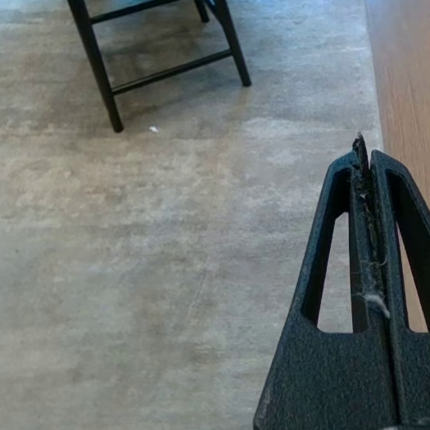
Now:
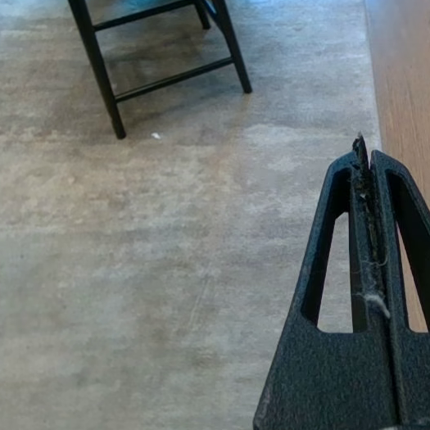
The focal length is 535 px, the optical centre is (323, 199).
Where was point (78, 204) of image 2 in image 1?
[74, 198]
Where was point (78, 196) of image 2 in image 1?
[74, 190]
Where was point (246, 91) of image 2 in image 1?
[245, 84]
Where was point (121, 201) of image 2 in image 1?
[118, 195]
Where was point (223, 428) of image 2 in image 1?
[221, 425]
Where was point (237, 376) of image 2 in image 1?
[235, 372]
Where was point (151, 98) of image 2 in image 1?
[149, 91]
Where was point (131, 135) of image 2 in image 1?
[128, 128]
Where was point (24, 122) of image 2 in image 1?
[21, 115]
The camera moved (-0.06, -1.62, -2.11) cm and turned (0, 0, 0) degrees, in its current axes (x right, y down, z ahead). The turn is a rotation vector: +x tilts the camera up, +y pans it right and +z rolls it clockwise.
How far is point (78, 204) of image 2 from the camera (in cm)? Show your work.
In image 1: (74, 198)
Lens distortion: small
Without the rotation = (74, 198) rotated by (0, 0, 0) degrees = (74, 198)
Shift in y = 198 - 204 = -6 px, too small to triangulate
Depth ~ 141.0 cm
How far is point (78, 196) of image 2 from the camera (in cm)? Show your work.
In image 1: (74, 190)
Lens distortion: small
Without the rotation = (74, 190) rotated by (0, 0, 0) degrees = (74, 190)
Shift in y = 190 - 196 = -6 px, too small to triangulate
Depth ~ 142.5 cm
